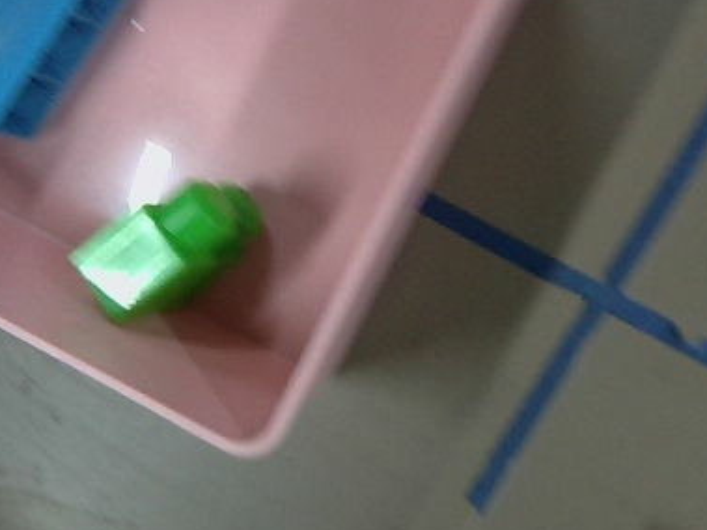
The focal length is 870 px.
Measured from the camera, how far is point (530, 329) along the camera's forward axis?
355mm

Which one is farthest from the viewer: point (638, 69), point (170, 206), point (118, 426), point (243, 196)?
point (118, 426)

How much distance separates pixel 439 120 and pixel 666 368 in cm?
15.2

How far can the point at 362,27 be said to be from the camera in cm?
36.3

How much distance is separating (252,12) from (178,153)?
0.07 m

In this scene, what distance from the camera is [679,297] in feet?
1.13

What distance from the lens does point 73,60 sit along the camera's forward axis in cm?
38.2

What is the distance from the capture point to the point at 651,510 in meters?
0.35

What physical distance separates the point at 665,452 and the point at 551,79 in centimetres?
15.6

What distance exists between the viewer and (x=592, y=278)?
13.78 inches

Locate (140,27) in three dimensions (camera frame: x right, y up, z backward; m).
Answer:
(-0.095, 0.106, -0.384)

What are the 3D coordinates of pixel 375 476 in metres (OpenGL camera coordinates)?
(0.010, -0.090, -0.369)

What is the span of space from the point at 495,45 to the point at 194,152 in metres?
0.14

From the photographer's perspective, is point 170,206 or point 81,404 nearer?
point 170,206

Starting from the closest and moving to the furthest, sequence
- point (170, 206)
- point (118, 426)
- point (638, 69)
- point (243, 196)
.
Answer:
point (170, 206) < point (638, 69) < point (243, 196) < point (118, 426)

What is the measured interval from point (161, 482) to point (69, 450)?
0.05m

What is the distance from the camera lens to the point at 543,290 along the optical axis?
35.4 cm

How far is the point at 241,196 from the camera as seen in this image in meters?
0.37

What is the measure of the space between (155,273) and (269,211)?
0.07m

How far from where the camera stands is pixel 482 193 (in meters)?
0.36

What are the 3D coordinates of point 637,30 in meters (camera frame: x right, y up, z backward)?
(0.113, 0.093, -0.344)

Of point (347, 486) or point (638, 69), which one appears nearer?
point (638, 69)
